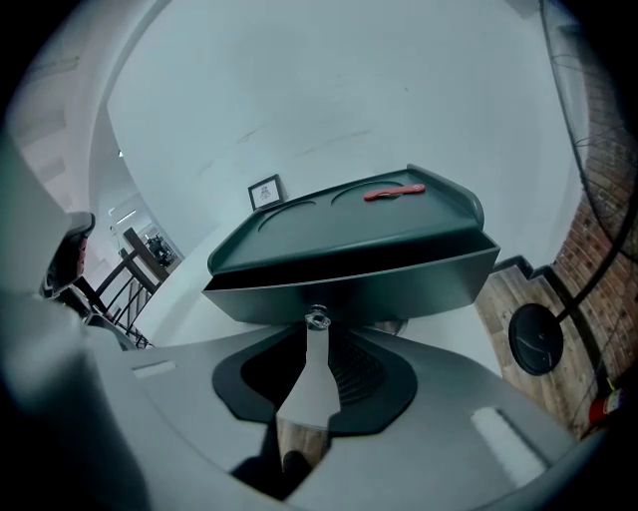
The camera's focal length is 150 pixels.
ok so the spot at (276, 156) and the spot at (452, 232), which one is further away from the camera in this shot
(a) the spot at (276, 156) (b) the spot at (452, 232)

a

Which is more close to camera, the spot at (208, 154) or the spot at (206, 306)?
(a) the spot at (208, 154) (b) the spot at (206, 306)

b

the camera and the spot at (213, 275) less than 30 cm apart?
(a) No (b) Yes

b

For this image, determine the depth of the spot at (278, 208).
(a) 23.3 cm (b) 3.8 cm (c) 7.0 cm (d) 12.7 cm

a

